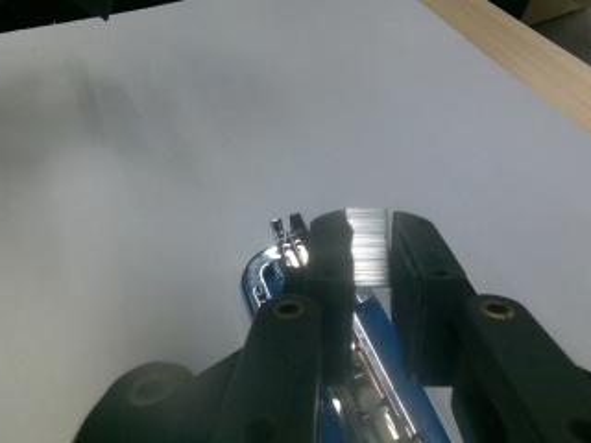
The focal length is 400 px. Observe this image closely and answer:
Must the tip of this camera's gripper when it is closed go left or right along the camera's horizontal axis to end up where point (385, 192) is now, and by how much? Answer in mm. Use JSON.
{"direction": "right", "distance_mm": 35}

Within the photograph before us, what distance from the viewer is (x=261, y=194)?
0.814 ft

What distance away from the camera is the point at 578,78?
327 mm

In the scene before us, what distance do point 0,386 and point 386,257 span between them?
0.630 feet

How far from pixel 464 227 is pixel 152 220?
0.180m

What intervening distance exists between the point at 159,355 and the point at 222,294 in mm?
39

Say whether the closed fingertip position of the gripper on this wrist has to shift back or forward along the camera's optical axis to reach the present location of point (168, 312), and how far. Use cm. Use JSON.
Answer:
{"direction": "forward", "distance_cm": 9.4}

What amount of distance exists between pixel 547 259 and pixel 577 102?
18.5cm

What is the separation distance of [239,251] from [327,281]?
151 millimetres

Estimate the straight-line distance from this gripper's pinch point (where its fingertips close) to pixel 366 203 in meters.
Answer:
0.128

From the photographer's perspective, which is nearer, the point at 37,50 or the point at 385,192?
the point at 385,192

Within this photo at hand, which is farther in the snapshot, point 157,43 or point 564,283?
point 157,43

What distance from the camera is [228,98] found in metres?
0.314

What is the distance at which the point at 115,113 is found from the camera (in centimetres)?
31.1

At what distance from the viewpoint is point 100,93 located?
330 mm

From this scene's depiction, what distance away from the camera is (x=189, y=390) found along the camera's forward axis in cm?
6.0

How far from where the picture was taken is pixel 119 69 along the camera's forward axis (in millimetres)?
351

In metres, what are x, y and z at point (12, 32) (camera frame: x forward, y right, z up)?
(0.400, -0.264, 0.178)

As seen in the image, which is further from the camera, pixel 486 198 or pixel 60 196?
pixel 60 196

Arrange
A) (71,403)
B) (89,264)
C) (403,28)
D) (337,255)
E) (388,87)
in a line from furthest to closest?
(403,28) → (388,87) → (89,264) → (71,403) → (337,255)

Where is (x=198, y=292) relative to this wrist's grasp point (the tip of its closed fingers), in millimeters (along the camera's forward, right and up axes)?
(99, -68, -30)

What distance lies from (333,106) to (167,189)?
0.433 ft

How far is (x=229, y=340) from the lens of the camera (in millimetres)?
192

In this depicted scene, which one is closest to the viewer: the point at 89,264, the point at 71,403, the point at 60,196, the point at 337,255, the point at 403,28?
the point at 337,255

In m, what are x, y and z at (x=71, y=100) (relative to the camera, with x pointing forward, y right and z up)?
(0.327, -0.173, 0.094)

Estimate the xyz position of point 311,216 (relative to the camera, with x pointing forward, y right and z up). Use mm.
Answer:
(234, 10, 3)

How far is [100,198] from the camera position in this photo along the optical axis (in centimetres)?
25.8
